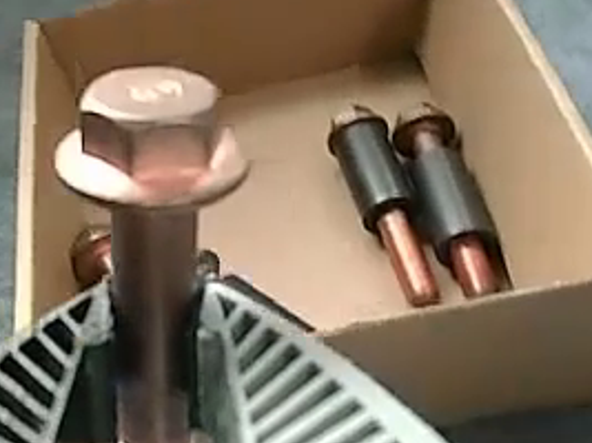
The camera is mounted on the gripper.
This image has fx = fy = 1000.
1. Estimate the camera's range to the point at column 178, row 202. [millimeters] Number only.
106
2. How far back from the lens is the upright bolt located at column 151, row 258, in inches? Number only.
4.4
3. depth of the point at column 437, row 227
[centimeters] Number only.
30.2
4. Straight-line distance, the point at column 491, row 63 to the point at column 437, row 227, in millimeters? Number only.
55
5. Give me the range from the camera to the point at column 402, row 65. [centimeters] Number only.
37.3
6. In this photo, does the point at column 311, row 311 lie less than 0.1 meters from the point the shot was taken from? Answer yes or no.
No
